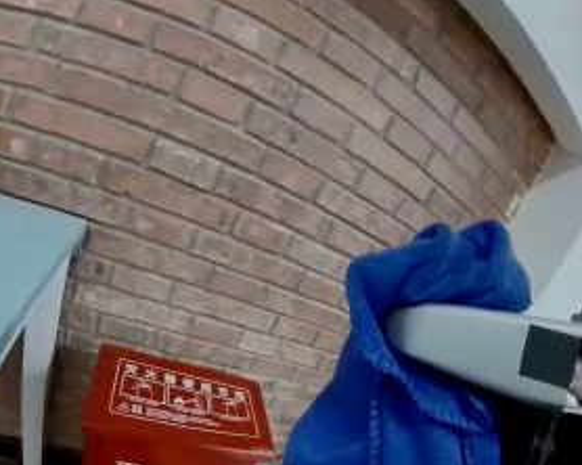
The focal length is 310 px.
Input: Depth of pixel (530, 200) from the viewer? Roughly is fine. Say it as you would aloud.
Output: eighty centimetres
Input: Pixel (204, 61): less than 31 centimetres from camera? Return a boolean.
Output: false
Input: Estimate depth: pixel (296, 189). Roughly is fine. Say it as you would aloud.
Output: sixty-one centimetres
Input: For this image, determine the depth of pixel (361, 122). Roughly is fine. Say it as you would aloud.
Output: sixty-one centimetres
